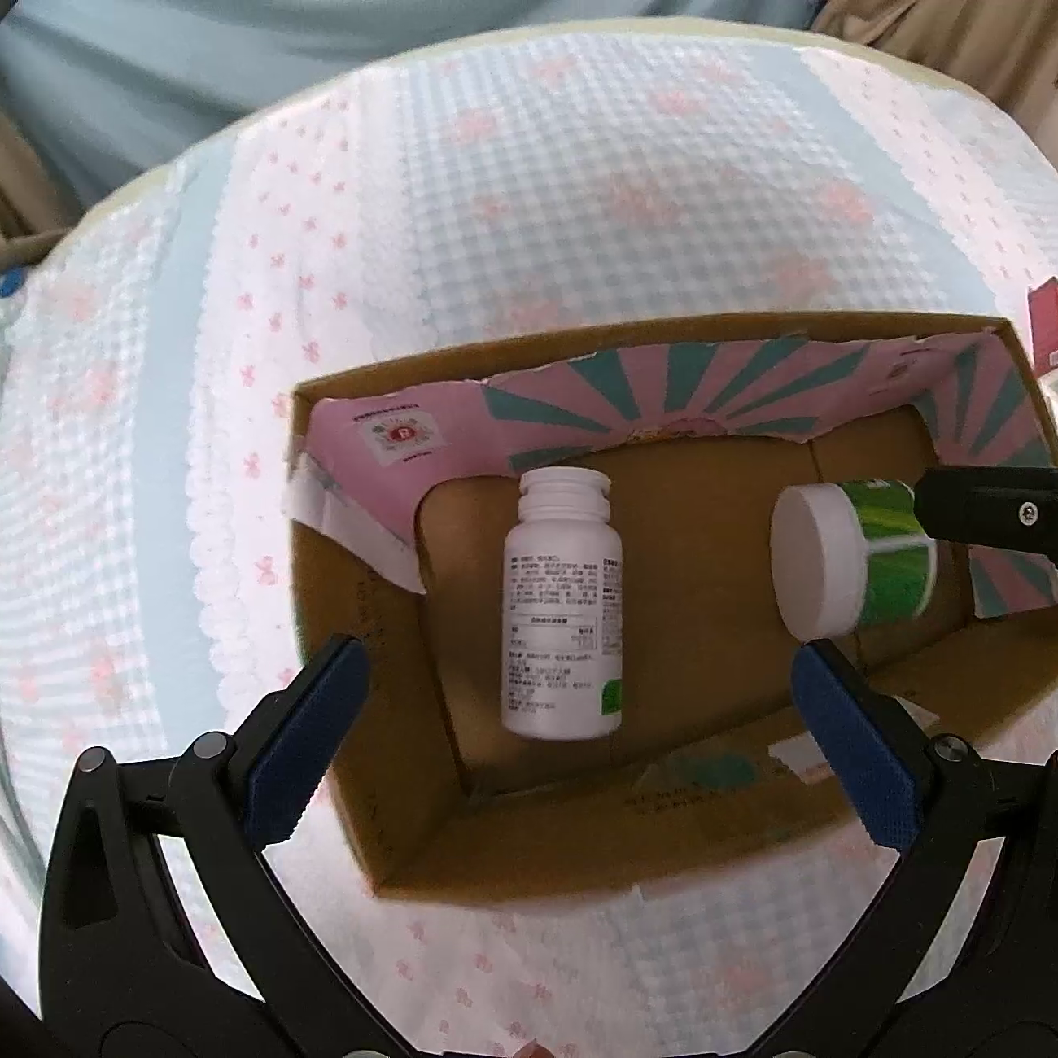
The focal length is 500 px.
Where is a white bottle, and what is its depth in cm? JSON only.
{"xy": [562, 574], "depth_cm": 18.2}
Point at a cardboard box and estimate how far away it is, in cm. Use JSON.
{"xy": [458, 810], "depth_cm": 17.9}
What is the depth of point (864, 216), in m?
0.290
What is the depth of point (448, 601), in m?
0.221
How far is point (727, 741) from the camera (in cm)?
19.0
